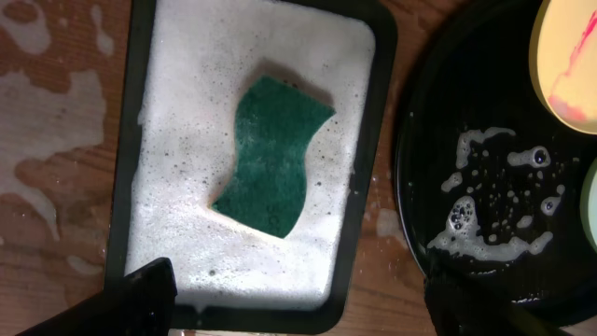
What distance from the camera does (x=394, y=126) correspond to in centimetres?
28.2

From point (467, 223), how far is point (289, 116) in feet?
0.691

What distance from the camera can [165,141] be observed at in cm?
23.5

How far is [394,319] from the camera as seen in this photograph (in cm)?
31.3

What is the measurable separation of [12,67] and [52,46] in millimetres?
32

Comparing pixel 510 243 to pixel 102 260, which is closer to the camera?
pixel 102 260

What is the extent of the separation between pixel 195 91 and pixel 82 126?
0.093 meters

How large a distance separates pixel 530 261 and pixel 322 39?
319mm

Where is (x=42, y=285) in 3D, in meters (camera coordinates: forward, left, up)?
(0.246, 0.212, -0.095)

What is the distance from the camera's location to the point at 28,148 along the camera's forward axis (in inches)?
9.04

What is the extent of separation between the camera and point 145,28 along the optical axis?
216mm

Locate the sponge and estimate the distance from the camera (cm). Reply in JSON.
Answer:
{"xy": [270, 160], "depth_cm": 24.1}

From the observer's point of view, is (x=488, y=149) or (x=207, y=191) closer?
(x=207, y=191)

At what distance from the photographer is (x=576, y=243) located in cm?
33.3

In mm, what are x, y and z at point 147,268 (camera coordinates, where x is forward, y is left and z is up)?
(83, 42, -27)

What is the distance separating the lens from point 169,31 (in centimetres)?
22.3

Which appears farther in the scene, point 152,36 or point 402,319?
point 402,319

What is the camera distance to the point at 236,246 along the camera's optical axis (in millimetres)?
256
